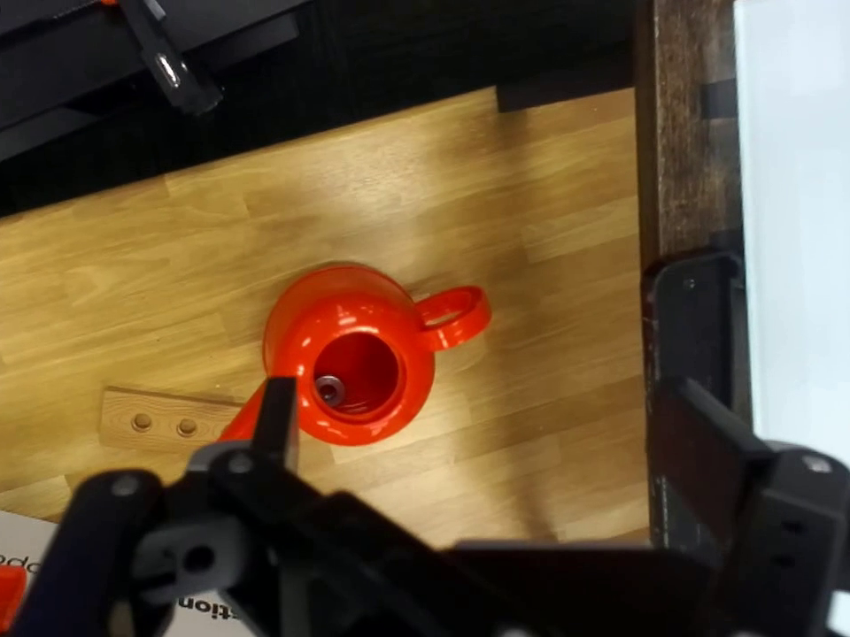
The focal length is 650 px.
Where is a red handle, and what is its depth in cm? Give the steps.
Pixel: (456, 315)
Endpoints: (424, 327), (488, 304)
Apparent span = sqrt((488 - 424)^2 + (327 - 304)^2) = 68 px
True span ≈ 3.9 cm
Depth = focal length * true span / apparent span = 650 * 3.9 / 68 = 37.3 cm
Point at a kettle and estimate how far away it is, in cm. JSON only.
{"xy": [326, 315], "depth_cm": 36.9}
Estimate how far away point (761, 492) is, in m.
0.099
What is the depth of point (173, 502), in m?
0.112
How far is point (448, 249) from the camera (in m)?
0.447
